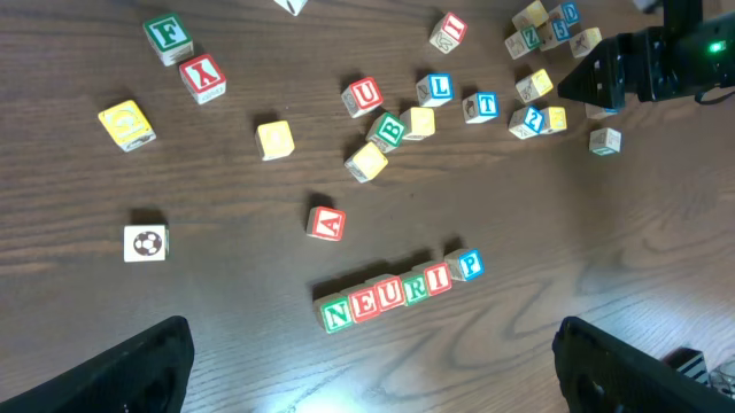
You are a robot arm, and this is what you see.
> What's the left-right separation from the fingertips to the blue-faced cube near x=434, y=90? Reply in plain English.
Looks like 75 millimetres right.
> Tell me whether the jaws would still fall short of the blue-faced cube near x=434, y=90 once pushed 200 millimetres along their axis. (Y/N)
Y
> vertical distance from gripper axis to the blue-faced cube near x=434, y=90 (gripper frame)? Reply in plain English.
Nudge it 3 millimetres up.
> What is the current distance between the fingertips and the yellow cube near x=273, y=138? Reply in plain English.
302 millimetres away.
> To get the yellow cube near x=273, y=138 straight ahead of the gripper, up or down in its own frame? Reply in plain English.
It's down in the gripper's frame.
